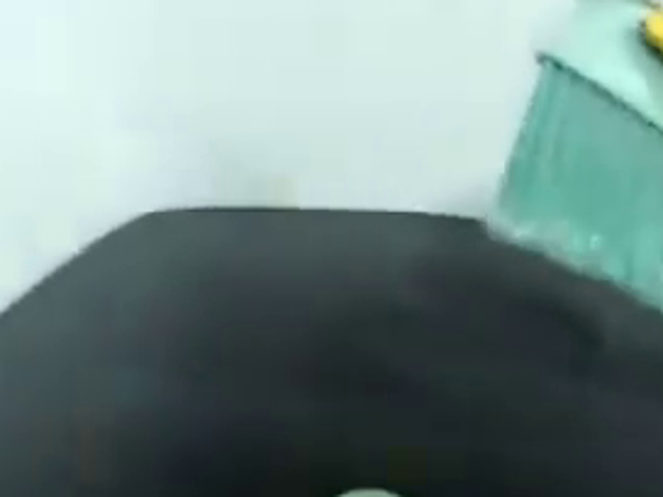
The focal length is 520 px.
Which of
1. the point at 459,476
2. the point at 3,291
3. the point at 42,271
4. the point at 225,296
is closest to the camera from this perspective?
the point at 459,476

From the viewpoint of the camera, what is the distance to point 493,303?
13.75 inches

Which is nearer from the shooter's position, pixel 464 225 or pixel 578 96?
pixel 578 96

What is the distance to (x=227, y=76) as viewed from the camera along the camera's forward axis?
526mm

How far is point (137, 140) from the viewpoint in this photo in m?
0.60

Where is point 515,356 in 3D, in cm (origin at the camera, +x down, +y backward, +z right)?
(6.4, -29.4, 11.2)

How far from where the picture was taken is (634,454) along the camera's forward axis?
0.21 metres

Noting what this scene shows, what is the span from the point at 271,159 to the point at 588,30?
0.44m

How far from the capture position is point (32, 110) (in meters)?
0.47

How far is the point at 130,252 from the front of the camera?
1.707 ft

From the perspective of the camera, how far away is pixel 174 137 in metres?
0.58

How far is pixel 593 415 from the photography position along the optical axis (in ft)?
0.79

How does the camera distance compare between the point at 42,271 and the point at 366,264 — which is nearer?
the point at 366,264

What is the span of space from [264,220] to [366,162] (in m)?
0.12

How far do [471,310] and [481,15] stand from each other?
0.26 metres

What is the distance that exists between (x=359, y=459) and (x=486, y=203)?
1.032 ft

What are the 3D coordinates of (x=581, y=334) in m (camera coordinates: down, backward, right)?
(0.053, -0.304, 0.163)

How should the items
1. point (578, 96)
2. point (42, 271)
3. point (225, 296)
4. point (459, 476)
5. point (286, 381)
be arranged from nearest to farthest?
point (578, 96) < point (459, 476) < point (286, 381) < point (225, 296) < point (42, 271)

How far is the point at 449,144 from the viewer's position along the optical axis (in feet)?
1.55

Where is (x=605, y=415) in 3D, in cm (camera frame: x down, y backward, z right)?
(8.7, -23.8, 14.9)

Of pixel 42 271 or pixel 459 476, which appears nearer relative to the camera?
pixel 459 476

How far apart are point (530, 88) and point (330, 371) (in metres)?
0.31

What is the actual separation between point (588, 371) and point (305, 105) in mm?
369
